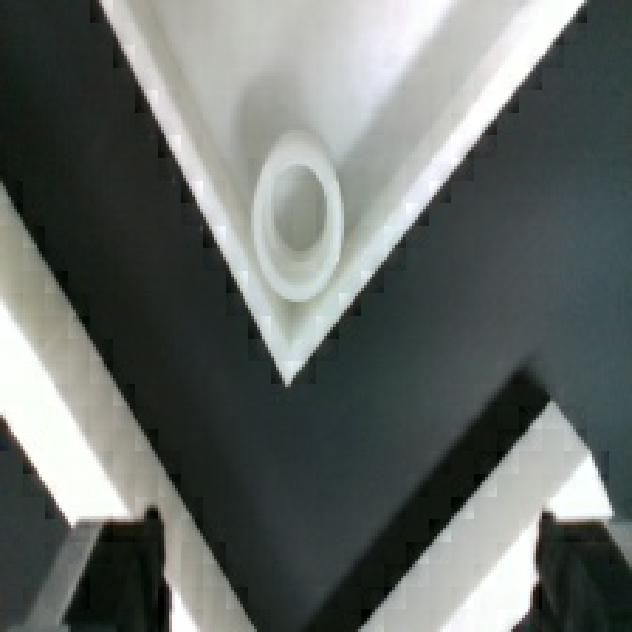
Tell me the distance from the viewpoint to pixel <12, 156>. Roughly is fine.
17 centimeters.

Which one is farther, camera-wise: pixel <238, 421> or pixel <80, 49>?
Pixel <238, 421>.

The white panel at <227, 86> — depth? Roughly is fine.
17 centimeters.

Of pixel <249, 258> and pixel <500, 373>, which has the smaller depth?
Pixel <249, 258>.

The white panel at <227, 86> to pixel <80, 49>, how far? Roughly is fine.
6 centimeters.

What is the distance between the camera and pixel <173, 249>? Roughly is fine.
18 centimeters.

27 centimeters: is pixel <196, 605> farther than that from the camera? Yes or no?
No.

